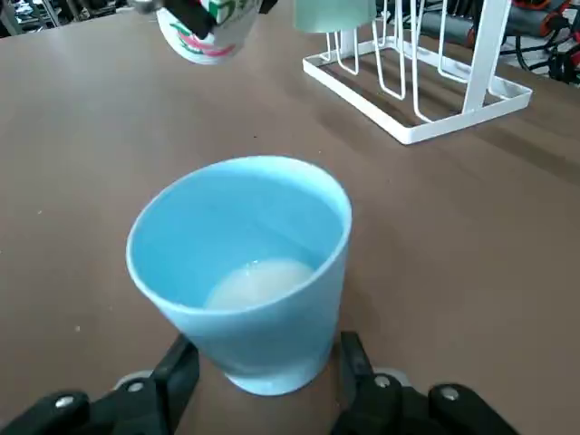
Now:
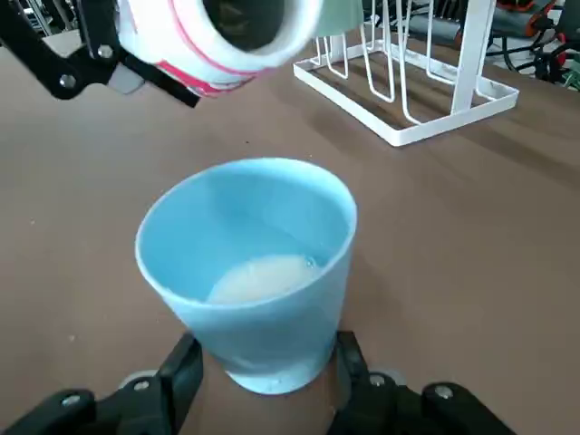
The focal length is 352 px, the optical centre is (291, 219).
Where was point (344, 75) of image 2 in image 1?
[354, 71]
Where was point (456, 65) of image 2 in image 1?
[469, 64]
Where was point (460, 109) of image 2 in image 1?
[472, 107]
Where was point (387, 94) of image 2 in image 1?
[398, 91]
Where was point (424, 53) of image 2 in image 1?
[436, 51]
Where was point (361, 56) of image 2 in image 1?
[372, 52]
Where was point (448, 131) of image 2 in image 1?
[459, 130]
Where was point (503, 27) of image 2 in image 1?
[519, 26]
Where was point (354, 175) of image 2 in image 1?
[363, 172]
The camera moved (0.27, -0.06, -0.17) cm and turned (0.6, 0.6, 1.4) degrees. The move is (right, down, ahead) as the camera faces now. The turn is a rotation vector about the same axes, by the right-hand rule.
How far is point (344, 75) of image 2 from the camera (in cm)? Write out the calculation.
In image 1: (354, 71)
Lens distortion: small
Corrected for the turn = (354, 71) rotated by (-0.6, -0.6, -1.4) degrees = (346, 74)
Shift in x = 346 - 344 = 2 px, too small to triangulate
Depth ≈ 42.1 cm
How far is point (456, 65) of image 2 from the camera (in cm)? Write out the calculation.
In image 1: (469, 64)
Lens distortion: small
Corrected for the turn = (469, 64) rotated by (-0.6, -0.6, -1.4) degrees = (460, 65)
Shift in x = 460 - 456 = 4 px, too small to triangulate
Depth ≈ 40.4 cm
